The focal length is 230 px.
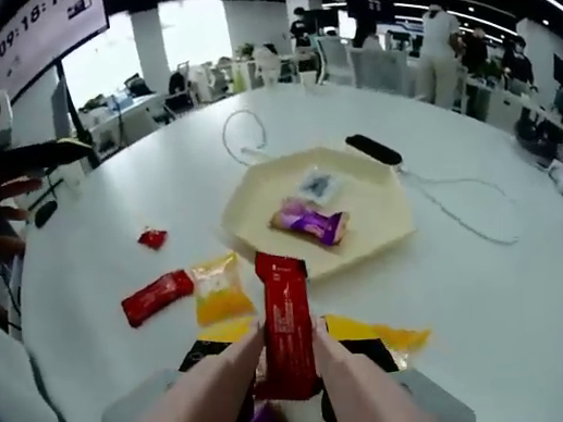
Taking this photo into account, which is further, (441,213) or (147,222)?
(147,222)

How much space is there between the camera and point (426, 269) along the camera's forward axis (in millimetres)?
196

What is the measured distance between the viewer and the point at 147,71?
3.459 m

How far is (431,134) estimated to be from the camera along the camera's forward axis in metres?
0.430

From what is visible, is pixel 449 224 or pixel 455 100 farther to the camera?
pixel 455 100

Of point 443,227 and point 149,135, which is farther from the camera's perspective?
point 149,135

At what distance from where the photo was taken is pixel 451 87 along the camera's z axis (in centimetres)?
141.3

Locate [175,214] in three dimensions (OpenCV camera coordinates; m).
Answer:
(-0.153, 0.005, 0.309)

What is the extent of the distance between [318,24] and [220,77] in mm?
2113

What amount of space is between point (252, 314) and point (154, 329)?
0.103 m

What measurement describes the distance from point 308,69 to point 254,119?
379.2 cm

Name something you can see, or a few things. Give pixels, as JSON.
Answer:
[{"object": "white table", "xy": [501, 302]}, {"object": "cream hexagonal tray", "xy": [389, 238]}]

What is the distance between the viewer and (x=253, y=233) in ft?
0.851

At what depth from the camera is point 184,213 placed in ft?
1.017

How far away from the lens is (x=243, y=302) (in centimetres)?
18.5

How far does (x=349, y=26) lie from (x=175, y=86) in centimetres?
464.0

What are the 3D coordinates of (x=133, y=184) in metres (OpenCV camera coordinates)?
(-0.308, -0.055, 0.406)

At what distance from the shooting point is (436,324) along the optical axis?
0.496 ft
